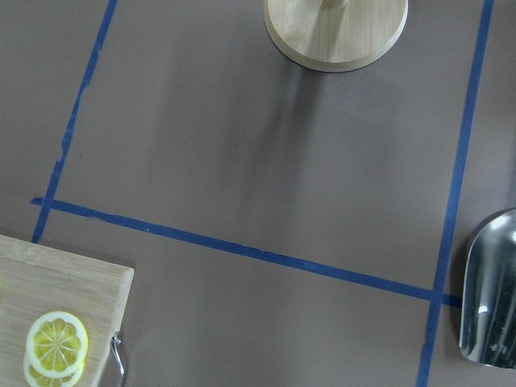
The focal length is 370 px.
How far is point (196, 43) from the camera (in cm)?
40.8
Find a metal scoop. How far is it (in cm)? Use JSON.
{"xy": [488, 326], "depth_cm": 32.6}
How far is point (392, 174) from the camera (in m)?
0.37
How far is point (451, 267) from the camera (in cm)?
35.5
